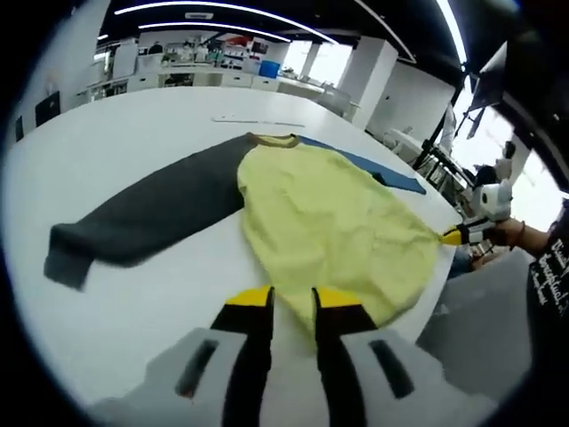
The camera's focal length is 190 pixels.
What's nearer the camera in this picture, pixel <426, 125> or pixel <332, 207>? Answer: Pixel <332, 207>
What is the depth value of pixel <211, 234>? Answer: 0.188 meters
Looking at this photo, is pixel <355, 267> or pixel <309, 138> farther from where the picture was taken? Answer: Pixel <309, 138>
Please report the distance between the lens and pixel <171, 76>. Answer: 3.000 meters
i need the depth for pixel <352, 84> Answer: 3.715 meters
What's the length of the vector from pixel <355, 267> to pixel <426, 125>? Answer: 5.078 meters
